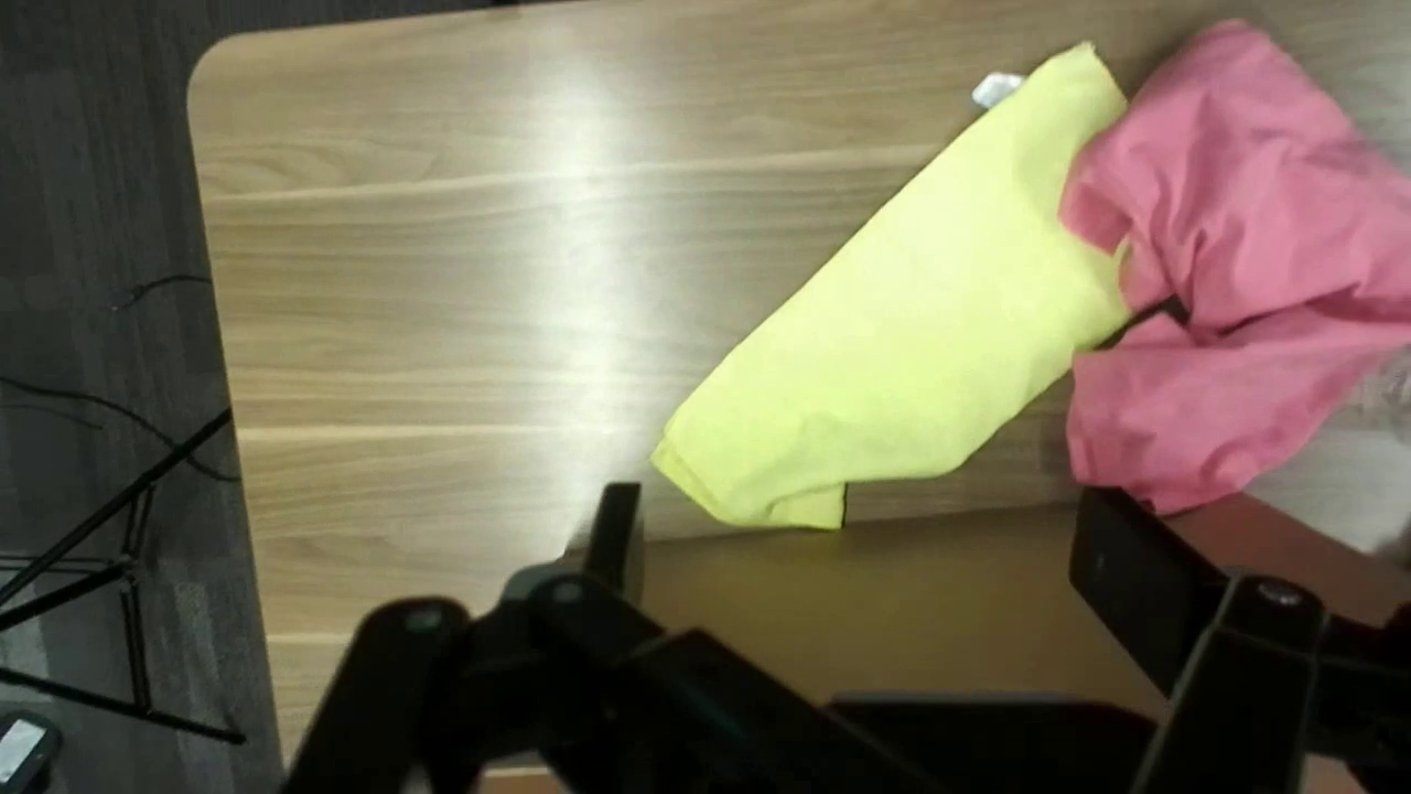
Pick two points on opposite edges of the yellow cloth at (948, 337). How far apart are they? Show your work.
True size ≈ 15.8 cm
Endpoints: (855, 236), (1017, 412)
Apparent size = √((1017 - 855)² + (412 - 236)²) = 239 px
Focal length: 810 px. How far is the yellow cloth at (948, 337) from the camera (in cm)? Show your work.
Distance = focal length · true size / apparent size = 810 · 15.8 / 239 = 53.5 cm
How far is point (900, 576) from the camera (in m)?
0.465
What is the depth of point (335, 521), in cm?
61.5
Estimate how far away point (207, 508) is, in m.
1.463
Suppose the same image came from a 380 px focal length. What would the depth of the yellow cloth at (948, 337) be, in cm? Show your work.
Distance = focal length · true size / apparent size = 380 · 15.8 / 239 = 25.1 cm
